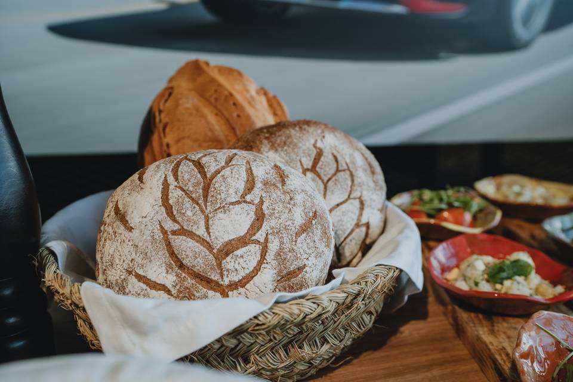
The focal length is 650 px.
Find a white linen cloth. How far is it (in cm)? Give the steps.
Position in the image: (199, 316)
Edges: (82, 292), (422, 277)
Apparent span = √((422 − 82)² + (292 − 277)²) = 340 px
Real span ≈ 32.1 cm
Distance from the camera = focal length × real span / apparent span = 650 × 32.1 / 340 = 61.4 cm
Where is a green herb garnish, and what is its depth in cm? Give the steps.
Position in the image: (447, 200)
Edges: (413, 199), (484, 200)
Apparent span = √((484 − 413)² + (200 − 199)²) = 71 px
Real span ≈ 11.6 cm
Distance from the camera = focal length × real span / apparent span = 650 × 11.6 / 71 = 106.2 cm
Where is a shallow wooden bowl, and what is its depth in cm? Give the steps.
Position in the image: (446, 227)
Edges: (390, 200), (495, 225)
Apparent span = √((495 − 390)² + (225 − 200)²) = 108 px
Real span ≈ 16.3 cm
Distance from the camera = focal length × real span / apparent span = 650 × 16.3 / 108 = 98.1 cm
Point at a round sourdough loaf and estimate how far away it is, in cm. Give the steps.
Position in the image: (214, 228)
Edges: (98, 236), (330, 223)
Apparent span = √((330 − 98)² + (236 − 223)²) = 232 px
Real span ≈ 23.6 cm
Distance from the camera = focal length × real span / apparent span = 650 × 23.6 / 232 = 66.1 cm
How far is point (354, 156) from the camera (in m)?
0.799
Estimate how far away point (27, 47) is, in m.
1.310
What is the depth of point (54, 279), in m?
0.651
